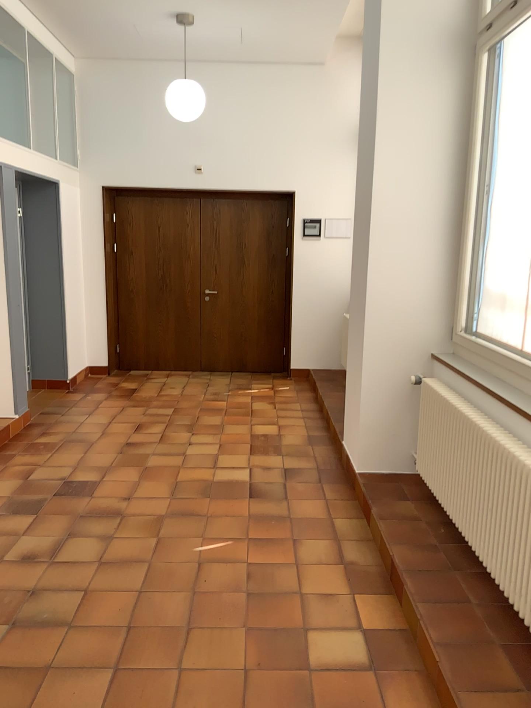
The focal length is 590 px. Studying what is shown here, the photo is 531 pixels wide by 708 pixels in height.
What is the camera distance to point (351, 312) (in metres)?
3.95

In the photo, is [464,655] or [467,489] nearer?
[464,655]

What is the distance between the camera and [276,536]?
10.8 ft

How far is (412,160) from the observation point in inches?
142

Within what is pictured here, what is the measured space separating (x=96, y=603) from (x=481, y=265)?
2.94 metres

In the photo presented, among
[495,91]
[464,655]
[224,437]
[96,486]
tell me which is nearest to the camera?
[464,655]

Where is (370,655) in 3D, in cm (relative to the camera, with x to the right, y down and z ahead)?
(42, 123, 234)

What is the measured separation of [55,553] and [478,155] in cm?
334

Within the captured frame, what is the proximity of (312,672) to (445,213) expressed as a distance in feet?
8.81

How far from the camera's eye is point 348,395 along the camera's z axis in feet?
12.9

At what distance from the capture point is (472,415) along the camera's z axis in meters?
2.70

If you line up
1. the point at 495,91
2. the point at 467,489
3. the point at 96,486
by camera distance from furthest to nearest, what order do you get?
the point at 96,486
the point at 495,91
the point at 467,489

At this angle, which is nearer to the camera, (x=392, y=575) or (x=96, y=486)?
(x=392, y=575)

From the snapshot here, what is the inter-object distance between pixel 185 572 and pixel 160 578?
125 mm

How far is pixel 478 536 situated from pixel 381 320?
1540mm

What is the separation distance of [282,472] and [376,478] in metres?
0.68

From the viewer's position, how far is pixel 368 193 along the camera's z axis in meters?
3.74

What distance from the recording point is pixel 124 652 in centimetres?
233

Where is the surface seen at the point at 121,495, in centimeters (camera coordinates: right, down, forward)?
(-91, 94, 373)

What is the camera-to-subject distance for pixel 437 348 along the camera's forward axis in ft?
12.4

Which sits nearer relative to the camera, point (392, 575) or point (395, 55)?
point (392, 575)

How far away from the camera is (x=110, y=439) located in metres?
4.73

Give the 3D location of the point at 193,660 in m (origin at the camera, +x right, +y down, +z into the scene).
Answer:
(-0.28, 1.23, 2.29)
